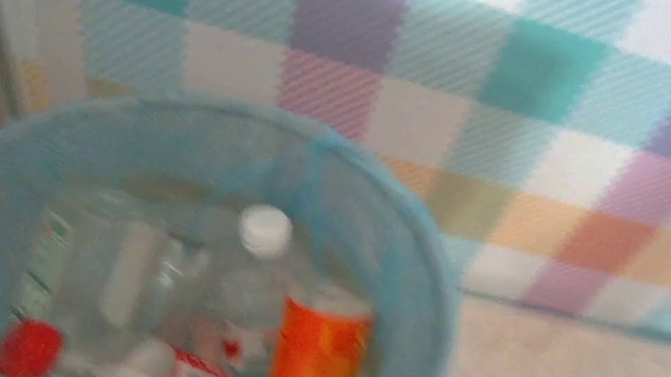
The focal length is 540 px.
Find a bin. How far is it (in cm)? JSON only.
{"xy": [191, 148], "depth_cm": 35.8}
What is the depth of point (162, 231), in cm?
37.1
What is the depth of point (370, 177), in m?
0.339
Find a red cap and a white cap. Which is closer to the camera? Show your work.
Red cap: pixel (28, 351), depth ≈ 27.5 cm
White cap: pixel (265, 227), depth ≈ 36.1 cm
Comparison: 27.5 < 36.1
Closer to the camera: red cap
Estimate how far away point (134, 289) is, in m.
0.354
